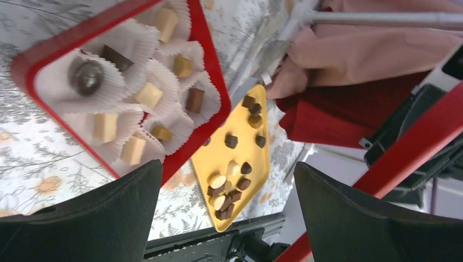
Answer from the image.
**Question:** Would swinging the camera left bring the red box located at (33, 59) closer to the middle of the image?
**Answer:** yes

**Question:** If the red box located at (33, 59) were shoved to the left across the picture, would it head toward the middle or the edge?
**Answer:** the edge

